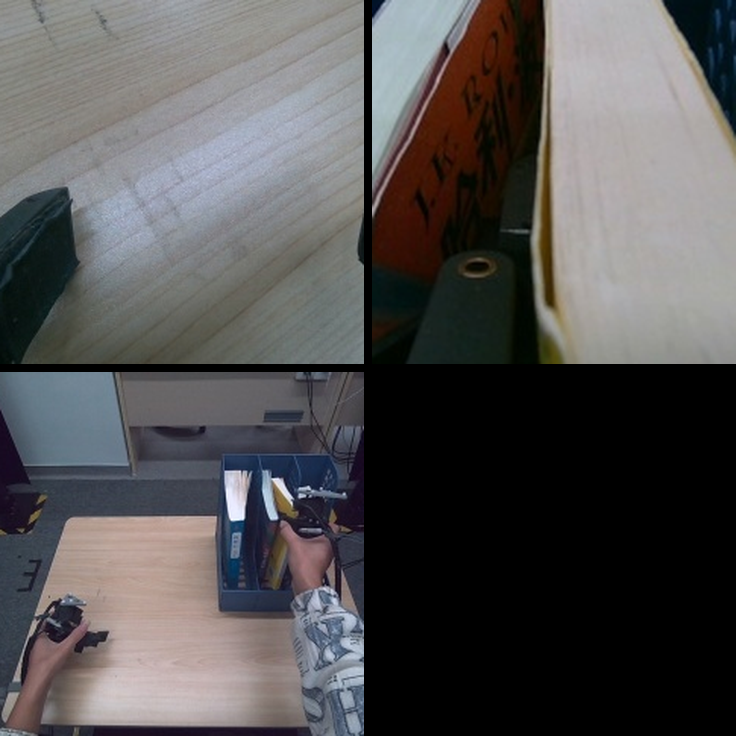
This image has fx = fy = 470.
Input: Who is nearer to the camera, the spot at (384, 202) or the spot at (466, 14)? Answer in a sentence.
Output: The spot at (384, 202) is nearer the lens.
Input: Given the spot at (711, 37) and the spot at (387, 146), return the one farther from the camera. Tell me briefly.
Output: The spot at (711, 37), by depth.
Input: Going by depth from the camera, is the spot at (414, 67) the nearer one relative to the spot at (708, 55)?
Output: Yep
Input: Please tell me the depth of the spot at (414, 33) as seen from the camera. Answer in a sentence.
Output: It's about 9.1 cm away.
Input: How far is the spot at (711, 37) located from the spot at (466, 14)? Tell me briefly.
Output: Close to 13.0 cm.
